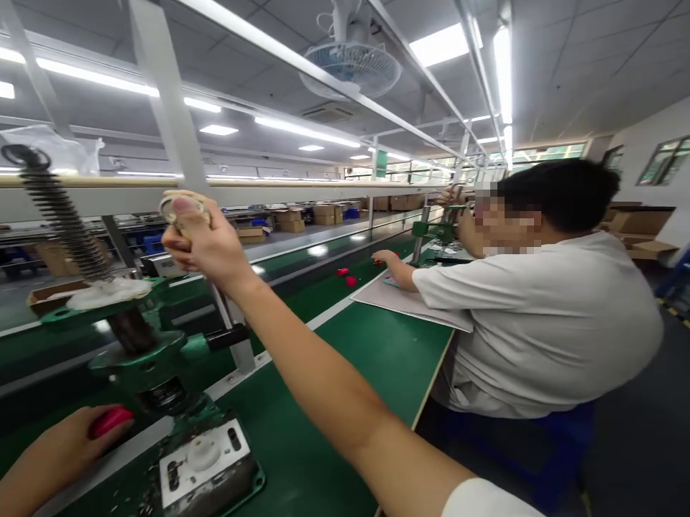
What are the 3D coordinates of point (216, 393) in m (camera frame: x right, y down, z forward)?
(-0.249, 0.347, 0.399)

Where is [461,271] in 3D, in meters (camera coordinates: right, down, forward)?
(0.303, 0.046, 0.638)

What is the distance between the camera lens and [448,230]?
948mm

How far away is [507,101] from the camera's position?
1245 mm

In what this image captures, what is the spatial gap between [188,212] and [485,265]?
2.154 feet

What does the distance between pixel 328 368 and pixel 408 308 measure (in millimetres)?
544

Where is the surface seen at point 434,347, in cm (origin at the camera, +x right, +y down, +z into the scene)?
(21.8, 29.4, 58.8)

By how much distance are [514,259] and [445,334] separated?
0.302 m

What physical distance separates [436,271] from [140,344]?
0.672 m

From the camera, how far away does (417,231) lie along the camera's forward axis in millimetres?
1025

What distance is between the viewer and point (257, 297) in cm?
22.8

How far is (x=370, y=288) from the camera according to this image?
2.918 feet

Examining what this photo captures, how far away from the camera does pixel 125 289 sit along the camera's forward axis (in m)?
0.144

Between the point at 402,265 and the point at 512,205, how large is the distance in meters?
0.398

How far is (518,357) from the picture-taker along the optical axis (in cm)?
63.2

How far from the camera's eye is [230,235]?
0.757ft

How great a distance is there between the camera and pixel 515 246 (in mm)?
615
